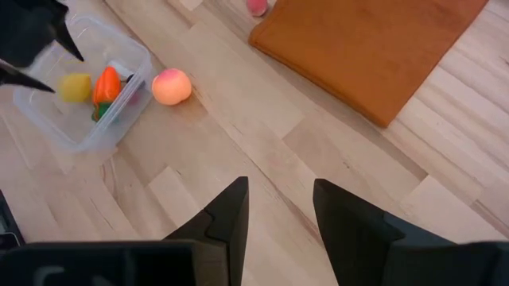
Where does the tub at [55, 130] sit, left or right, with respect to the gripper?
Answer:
Left for the tub at [55, 130].
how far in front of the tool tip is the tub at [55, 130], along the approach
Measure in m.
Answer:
Looks like 0.235 metres.
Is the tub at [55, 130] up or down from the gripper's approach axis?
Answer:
The gripper should go down.
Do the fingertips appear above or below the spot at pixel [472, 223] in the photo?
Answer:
The fingertips appear above the spot at pixel [472, 223] in the photo.
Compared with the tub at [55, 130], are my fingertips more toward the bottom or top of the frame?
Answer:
The fingertips are nearer the bottom of the frame than the tub at [55, 130].
